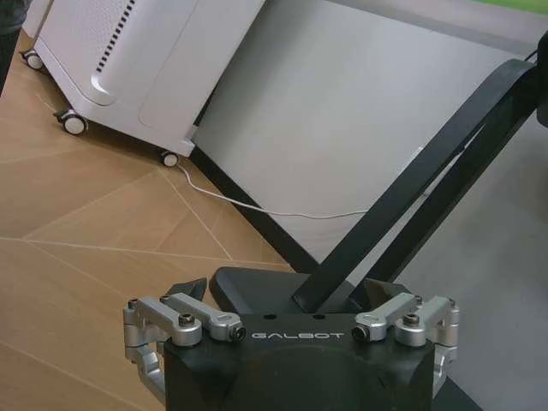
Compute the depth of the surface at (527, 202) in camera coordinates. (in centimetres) 64.1 centimetres
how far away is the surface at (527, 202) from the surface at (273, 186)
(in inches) 24.3 inches
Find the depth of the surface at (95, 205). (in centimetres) 60.6 centimetres
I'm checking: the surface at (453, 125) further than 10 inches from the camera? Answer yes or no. Yes
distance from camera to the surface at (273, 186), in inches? 40.1 inches
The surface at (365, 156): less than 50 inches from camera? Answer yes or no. Yes
